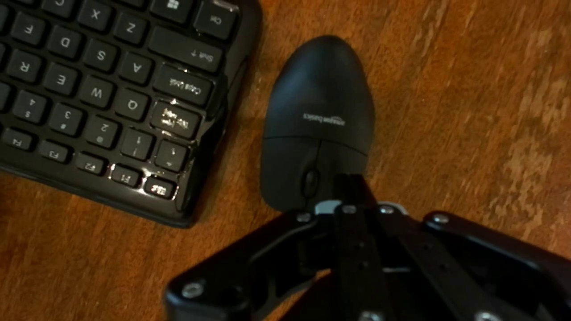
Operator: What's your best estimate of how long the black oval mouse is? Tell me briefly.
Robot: Roughly 9.6 centimetres at its longest.
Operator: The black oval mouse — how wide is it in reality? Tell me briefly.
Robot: The black oval mouse: about 5.9 centimetres.
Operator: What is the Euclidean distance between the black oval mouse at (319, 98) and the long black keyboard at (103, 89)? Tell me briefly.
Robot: 11.3 centimetres or so.
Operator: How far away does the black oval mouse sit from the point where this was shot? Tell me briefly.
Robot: That's 16.9 centimetres.
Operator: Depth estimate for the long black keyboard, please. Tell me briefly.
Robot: It's roughly 17.1 centimetres from the lens.
